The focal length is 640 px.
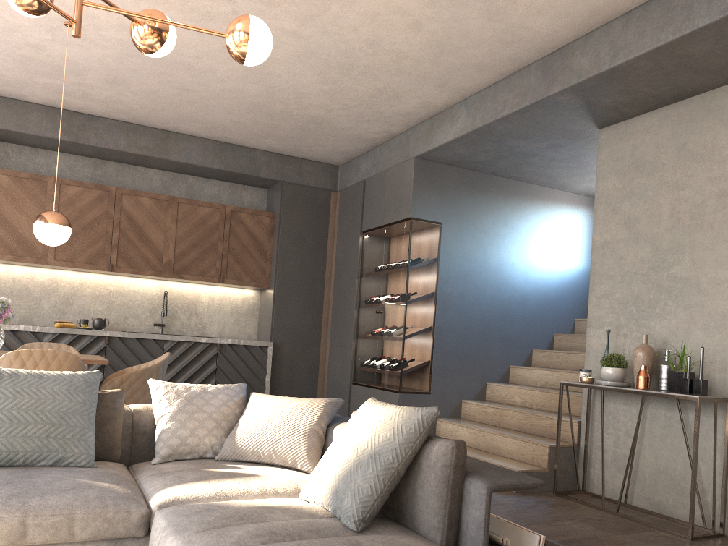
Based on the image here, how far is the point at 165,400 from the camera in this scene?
3.10m

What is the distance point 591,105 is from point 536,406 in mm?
2542

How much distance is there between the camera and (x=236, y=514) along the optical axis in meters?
2.09

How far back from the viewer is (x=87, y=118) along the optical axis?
641cm

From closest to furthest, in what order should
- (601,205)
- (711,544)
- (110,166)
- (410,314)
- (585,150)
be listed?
(711,544)
(601,205)
(585,150)
(410,314)
(110,166)

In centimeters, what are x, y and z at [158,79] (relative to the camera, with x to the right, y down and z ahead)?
(-170, -159, 545)

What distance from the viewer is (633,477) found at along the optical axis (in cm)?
428

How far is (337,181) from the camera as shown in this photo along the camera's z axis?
24.8 feet

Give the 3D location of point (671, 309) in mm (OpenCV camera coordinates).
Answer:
(2032, 245, 4213)

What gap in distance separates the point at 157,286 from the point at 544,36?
471 cm

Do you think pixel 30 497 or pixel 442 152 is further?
pixel 442 152

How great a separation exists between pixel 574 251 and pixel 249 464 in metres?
4.95

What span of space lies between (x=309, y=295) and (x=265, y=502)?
5.01 m

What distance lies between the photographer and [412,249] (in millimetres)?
5959

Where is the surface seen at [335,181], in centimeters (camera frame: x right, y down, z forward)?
(-34, -106, 756)

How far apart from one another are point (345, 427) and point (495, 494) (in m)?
2.36

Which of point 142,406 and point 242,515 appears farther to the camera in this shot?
point 142,406

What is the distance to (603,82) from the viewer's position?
13.8 feet

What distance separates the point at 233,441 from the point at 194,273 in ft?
13.6

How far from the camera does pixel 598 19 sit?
159 inches

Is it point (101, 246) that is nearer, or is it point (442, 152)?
point (442, 152)

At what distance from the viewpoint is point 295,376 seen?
7.13 metres

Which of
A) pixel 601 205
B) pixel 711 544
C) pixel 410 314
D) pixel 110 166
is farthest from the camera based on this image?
pixel 110 166
